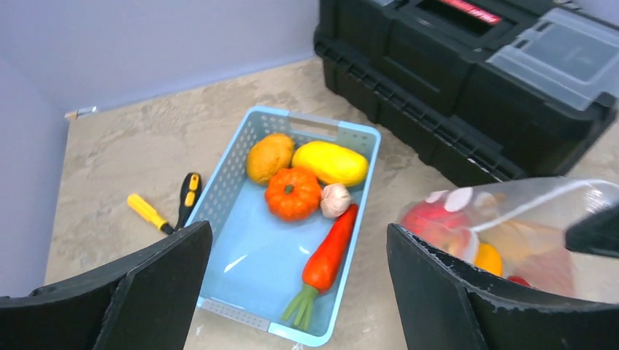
<question>Which is more close to camera, the carrot or the orange-brown fruit?</question>
<answer>The carrot</answer>
<question>The garlic at [336, 200] from the carrot at [331, 251], distance? Answer in centimetres.</question>
<answer>Approx. 7.2 centimetres</answer>
<question>For my lab report, what is the width of the pumpkin? Answer in centimetres.</question>
<answer>Approx. 8.0 centimetres</answer>
<question>How wide does the hand have to open to take the garlic? Answer in centimetres.</question>
<answer>Approx. 4.6 centimetres</answer>
<question>Measure the width of the yellow squash from the image. Answer in centimetres.</question>
<answer>Approx. 6.2 centimetres</answer>
